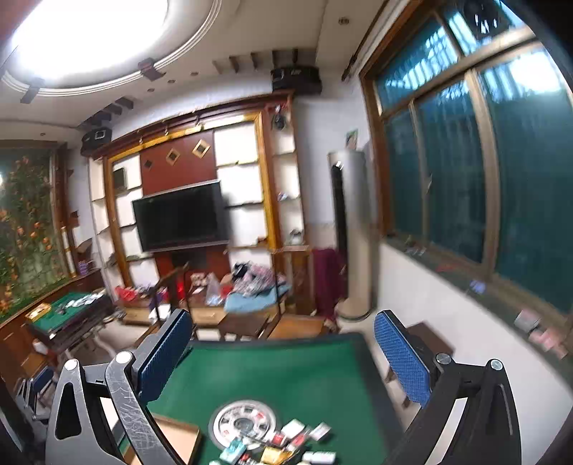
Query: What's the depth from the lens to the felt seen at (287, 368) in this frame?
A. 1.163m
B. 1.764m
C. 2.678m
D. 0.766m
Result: D
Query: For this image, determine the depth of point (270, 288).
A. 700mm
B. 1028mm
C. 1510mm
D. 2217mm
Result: D
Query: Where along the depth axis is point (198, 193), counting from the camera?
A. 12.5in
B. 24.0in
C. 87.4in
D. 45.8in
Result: C
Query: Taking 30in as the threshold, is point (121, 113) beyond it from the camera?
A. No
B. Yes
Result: B
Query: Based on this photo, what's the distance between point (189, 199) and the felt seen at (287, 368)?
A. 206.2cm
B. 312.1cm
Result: A
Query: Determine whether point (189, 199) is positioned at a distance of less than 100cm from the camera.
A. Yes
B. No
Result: B
